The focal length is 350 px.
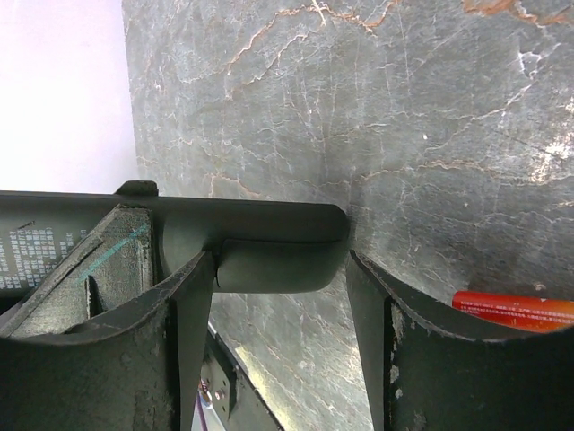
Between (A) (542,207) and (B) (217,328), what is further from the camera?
(B) (217,328)

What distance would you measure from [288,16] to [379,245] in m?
0.127

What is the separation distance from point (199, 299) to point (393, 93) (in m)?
0.107

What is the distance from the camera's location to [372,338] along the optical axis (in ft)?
0.343

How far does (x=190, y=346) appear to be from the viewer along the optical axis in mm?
104

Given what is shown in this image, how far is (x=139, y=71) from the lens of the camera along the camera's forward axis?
1.405 feet

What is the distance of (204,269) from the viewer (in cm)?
12.6

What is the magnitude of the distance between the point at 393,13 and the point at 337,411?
214mm

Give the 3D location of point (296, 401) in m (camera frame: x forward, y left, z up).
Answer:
(0.255, -0.008, -0.136)

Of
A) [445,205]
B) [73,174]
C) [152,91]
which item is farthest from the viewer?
[73,174]

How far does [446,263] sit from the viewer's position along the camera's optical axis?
5.29 inches

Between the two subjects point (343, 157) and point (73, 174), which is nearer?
point (343, 157)

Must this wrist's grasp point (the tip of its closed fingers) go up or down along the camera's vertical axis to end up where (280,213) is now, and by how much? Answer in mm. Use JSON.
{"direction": "up", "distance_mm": 19}

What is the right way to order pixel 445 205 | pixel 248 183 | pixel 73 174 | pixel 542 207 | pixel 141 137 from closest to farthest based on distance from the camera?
pixel 542 207 → pixel 445 205 → pixel 248 183 → pixel 141 137 → pixel 73 174

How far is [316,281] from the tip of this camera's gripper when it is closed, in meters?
0.023

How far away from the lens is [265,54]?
0.205 meters

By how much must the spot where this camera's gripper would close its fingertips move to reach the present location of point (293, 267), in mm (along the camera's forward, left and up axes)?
(3, -6, -4)

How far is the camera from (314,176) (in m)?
0.190

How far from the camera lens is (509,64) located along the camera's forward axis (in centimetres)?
10.4

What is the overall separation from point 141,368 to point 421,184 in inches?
4.52

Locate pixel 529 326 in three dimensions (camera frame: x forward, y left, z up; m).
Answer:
(0.106, -0.075, -0.034)

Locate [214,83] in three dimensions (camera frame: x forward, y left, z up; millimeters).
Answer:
(267, 54, 101)

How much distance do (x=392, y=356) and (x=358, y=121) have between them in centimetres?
10.5

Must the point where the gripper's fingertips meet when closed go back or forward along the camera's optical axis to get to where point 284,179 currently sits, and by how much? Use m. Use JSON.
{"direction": "forward", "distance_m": 0.064}

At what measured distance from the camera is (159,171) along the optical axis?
17.18 inches

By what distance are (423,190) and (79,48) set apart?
0.530 m
